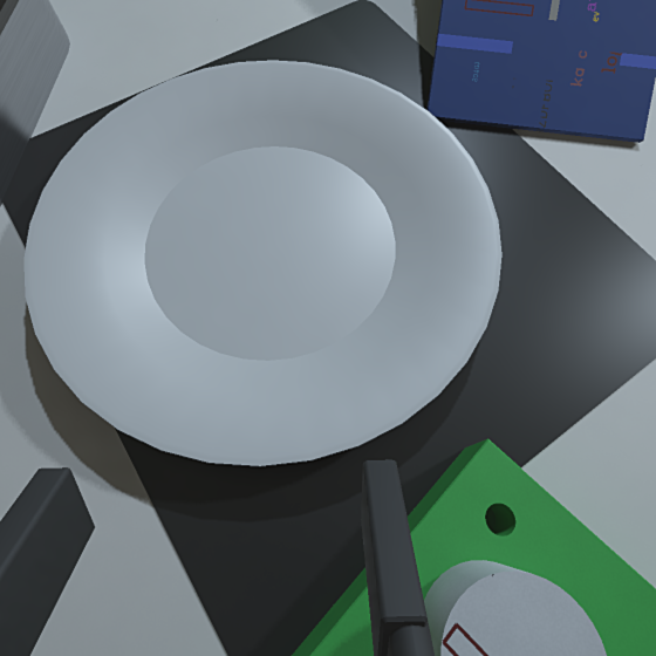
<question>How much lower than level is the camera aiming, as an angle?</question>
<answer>68 degrees</answer>
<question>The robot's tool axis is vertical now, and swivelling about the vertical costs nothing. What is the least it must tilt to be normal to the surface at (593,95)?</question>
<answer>28 degrees</answer>
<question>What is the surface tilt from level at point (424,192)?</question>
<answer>21 degrees</answer>
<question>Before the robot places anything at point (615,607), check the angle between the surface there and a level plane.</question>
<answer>0 degrees</answer>
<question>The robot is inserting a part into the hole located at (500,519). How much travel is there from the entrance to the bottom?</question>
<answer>0.02 m</answer>
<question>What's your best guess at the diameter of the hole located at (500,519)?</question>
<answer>0.01 m</answer>
